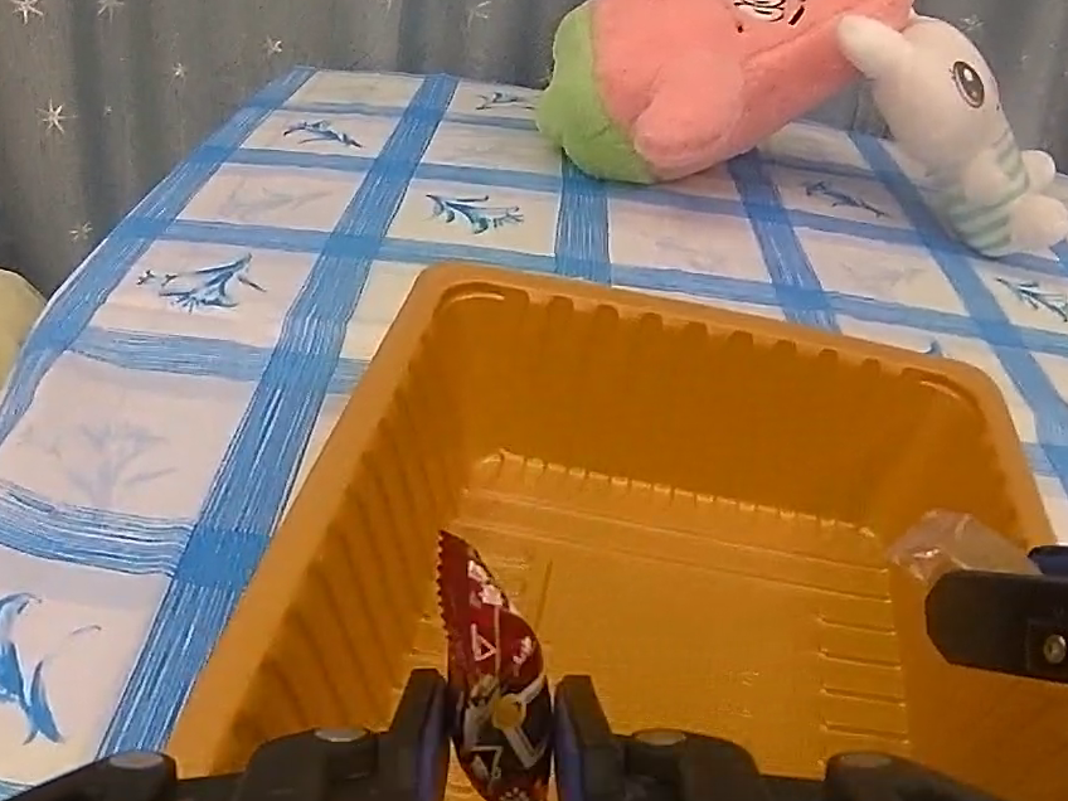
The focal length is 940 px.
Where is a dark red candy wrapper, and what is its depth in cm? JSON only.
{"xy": [500, 700], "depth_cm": 13.4}
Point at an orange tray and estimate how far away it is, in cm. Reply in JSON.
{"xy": [689, 490], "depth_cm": 34.6}
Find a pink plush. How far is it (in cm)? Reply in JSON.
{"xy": [695, 69], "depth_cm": 48.8}
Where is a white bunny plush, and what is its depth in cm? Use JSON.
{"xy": [926, 74], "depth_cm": 47.3}
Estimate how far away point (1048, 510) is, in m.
0.357
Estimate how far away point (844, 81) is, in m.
0.518
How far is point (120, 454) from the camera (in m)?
0.336
